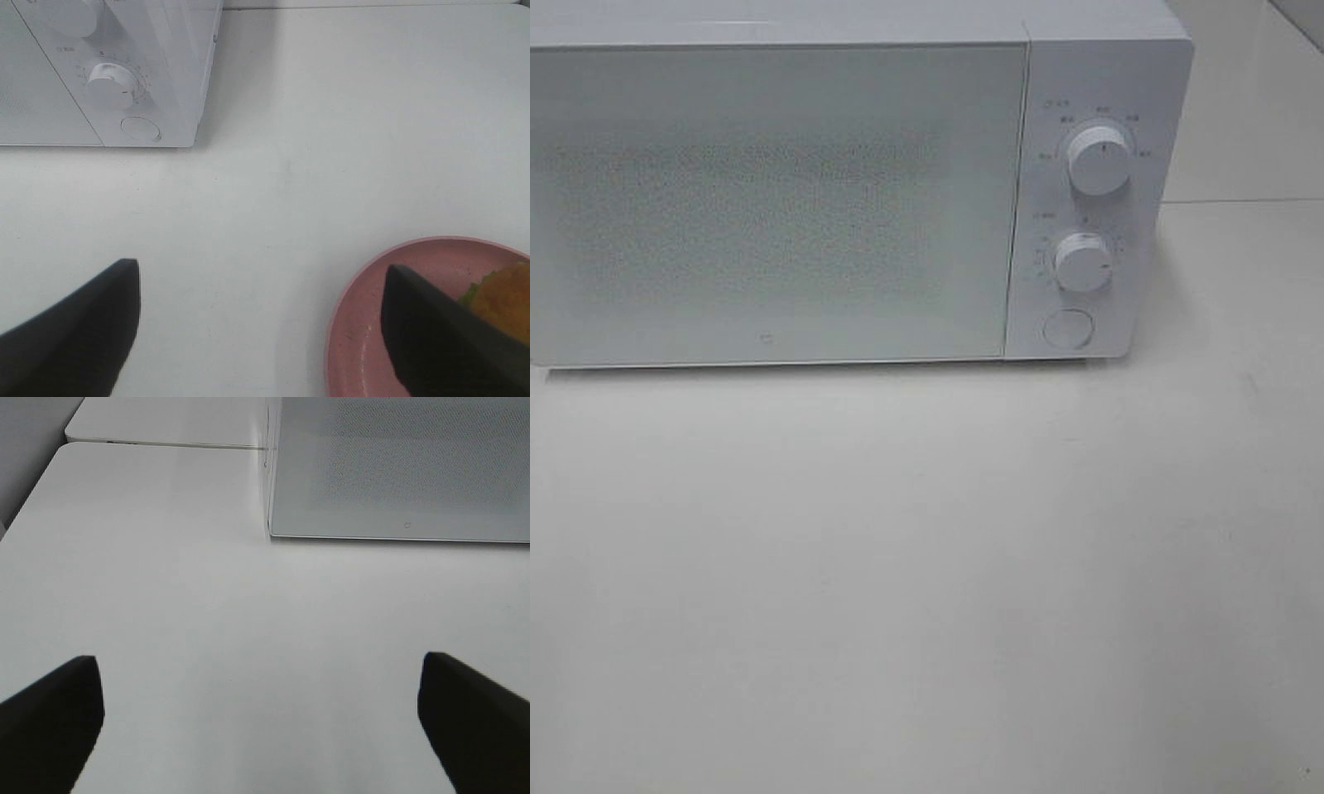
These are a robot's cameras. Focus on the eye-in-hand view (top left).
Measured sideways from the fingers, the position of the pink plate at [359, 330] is 8 cm right.
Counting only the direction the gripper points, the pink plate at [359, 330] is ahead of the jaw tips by 16 cm.
